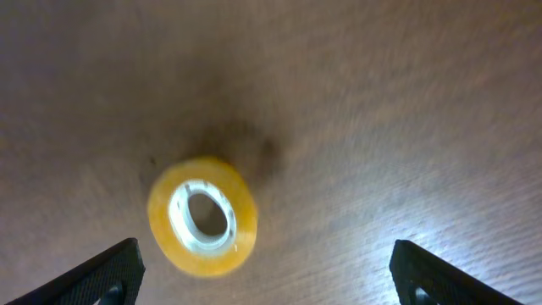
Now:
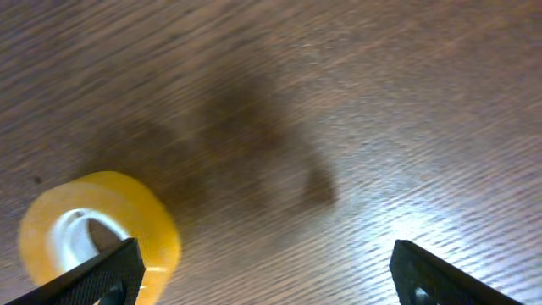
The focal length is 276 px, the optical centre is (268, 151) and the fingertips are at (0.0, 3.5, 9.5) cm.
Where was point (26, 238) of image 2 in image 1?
[154, 202]
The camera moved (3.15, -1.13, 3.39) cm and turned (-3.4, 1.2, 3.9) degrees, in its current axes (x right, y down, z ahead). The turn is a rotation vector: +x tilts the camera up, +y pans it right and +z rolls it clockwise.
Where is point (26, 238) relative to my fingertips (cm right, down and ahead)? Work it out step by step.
Same point in image 1: (154, 202)
Lens distortion: small
With the camera's turn undone = (154, 202) rotated by (3.4, -1.2, -3.9) degrees = (152, 193)
Parallax in x = 152 − 26 = 126 px
Pixels from centre = 152 − 268 = -116 px
Depth = (focal length × move right − pixels from centre × move ahead) / parallax = (276 × 3.15 − (-116) × 3.39) / 126 = (869.4 − (-393.24)) / 126 = 1262.64 / 126 = 10.0 cm
Right of the camera = (x − centre x) × depth / focal length = (26 − 268) × 10.0 / 276 = -8.8 cm
Down from the camera = (y − centre y) × depth / focal length = (238 − 151) × 10.0 / 276 = 3.2 cm
Offset = (right, down, depth) − fingertips = (-8.8, 3.2, 10.0) − (0.0, 3.5, 9.5) = (-8.8, -0.3, 0.5) cm
Would closing now pinch that exact spot? no
